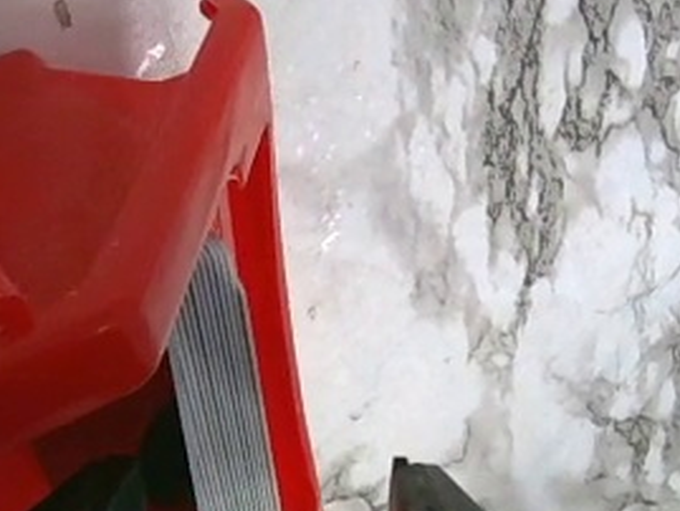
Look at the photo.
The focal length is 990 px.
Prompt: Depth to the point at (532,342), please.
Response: 0.277 metres

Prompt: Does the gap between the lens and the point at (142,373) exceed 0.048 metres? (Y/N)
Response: Y

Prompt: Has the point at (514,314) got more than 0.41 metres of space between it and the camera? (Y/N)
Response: N

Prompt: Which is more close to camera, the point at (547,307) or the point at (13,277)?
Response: the point at (13,277)

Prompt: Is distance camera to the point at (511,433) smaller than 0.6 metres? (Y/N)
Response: Y

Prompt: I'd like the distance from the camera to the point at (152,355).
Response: 0.092 metres

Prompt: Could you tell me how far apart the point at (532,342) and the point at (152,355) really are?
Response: 0.199 metres

